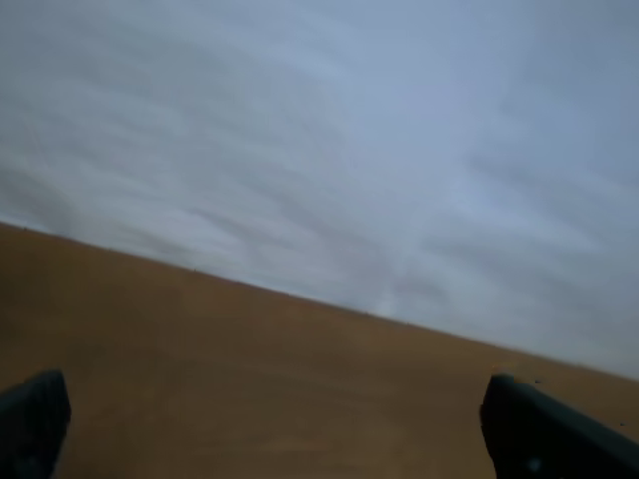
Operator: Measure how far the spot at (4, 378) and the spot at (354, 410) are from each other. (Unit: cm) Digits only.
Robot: 42.7
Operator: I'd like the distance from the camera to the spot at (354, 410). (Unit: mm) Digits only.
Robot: 582
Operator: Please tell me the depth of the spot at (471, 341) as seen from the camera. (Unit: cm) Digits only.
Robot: 79.9
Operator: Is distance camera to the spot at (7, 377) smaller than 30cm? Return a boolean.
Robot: false
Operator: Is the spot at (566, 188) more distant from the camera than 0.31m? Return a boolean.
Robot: true
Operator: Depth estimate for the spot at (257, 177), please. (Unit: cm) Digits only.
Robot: 60.8
